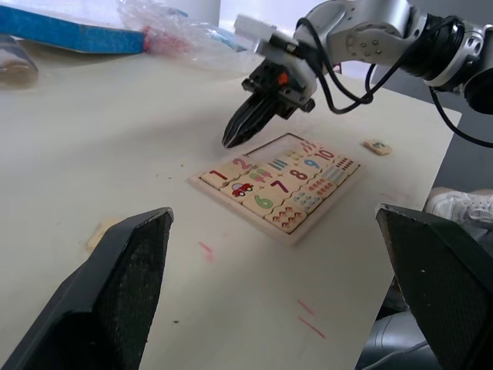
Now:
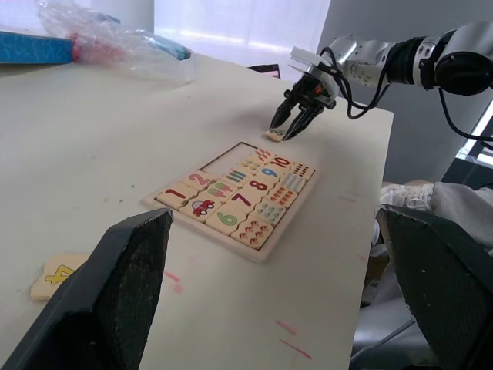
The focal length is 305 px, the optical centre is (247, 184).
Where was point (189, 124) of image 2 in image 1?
hidden
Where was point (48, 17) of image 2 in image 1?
[126, 12]
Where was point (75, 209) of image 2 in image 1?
[131, 180]
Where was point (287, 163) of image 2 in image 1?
[332, 156]
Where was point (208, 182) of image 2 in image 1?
[250, 167]
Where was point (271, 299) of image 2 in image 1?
[294, 279]
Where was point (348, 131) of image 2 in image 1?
[405, 130]
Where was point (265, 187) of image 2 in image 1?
[305, 177]
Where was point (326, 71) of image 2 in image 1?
moved
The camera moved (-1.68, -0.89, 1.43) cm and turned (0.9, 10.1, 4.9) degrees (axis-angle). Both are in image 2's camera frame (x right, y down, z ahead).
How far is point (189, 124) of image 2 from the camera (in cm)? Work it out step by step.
Match in image 1: hidden, so can't triangulate
Depth by eye ≈ 45.9 cm
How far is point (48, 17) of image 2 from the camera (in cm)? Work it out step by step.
Match in image 1: (126, 12)
Lens distortion: small
Without the rotation = (126, 12) rotated by (-0.9, -10.1, -4.9) degrees = (44, 16)
Shift in x = 44 - 48 = -4 px, too small to triangulate
Depth by eye ≈ 61.3 cm
